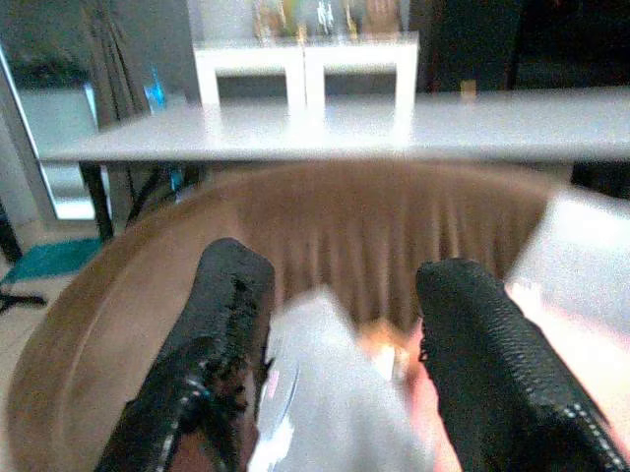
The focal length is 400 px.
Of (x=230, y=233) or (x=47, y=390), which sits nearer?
(x=47, y=390)

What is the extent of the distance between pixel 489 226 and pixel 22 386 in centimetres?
57.3

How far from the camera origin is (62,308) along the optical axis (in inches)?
17.41

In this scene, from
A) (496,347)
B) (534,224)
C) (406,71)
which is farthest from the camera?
(406,71)

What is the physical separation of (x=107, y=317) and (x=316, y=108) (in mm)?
783

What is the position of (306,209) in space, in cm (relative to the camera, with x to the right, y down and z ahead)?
(-1.4, -3.3, 57.3)

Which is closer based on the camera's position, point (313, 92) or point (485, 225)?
point (485, 225)

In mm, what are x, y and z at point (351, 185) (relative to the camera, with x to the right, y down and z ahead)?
(52, -69, 585)

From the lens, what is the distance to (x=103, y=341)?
436 mm

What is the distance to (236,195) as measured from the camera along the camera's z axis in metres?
0.577

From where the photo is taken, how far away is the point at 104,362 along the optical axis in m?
0.430

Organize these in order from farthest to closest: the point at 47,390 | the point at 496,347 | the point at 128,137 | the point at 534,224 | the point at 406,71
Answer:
the point at 406,71, the point at 128,137, the point at 534,224, the point at 47,390, the point at 496,347

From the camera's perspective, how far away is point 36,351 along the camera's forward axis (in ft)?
1.362

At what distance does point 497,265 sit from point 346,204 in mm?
219

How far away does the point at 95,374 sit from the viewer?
16.64 inches

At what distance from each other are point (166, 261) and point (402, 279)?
313 millimetres

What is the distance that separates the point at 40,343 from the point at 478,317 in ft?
1.581

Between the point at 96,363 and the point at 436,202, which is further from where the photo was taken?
the point at 436,202

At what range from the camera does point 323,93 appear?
49.22 inches

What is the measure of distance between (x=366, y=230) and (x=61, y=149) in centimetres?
65.9

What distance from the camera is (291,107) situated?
1.095 metres

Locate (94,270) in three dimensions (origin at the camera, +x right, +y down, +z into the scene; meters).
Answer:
(-0.263, 0.045, 0.474)

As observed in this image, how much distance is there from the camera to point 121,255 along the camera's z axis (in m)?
0.491
